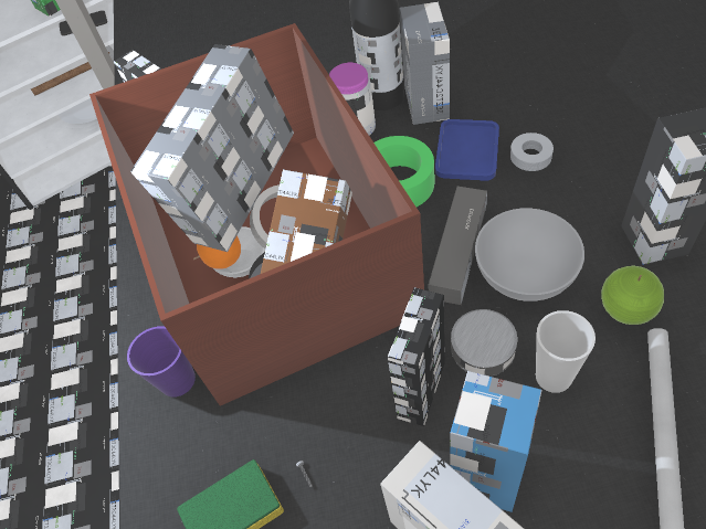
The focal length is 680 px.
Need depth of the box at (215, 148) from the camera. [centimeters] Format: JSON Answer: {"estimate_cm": 84.2}
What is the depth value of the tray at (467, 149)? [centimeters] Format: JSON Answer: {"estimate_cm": 109.4}
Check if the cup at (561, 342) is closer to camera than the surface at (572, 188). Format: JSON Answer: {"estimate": true}
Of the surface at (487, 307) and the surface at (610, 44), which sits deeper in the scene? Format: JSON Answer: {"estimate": "surface at (610, 44)"}
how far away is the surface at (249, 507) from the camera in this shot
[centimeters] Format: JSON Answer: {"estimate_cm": 77.8}
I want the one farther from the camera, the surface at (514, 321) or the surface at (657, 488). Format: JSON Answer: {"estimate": "surface at (514, 321)"}
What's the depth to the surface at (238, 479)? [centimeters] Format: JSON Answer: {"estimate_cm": 79.8}
